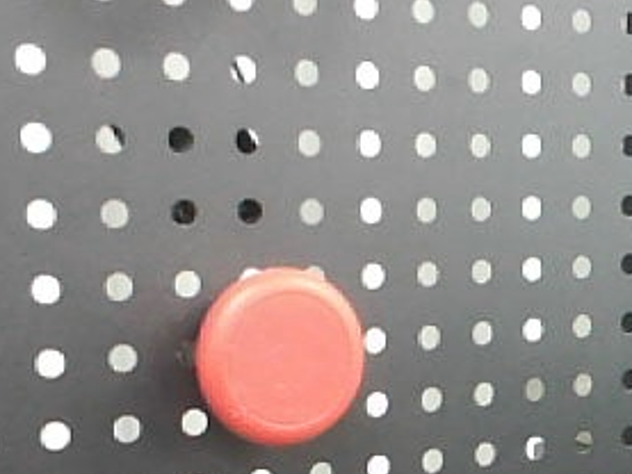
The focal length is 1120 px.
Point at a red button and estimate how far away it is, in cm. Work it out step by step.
Pixel: (281, 354)
Edge pixels: (280, 267), (280, 445)
Apparent span = 445 - 267 = 178 px
Physical span ≈ 4.0 cm
Depth = focal length × physical span / apparent span = 1120 × 4.0 / 178 = 25.2 cm
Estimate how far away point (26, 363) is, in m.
0.244
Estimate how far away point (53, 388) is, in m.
0.247
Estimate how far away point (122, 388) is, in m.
0.254
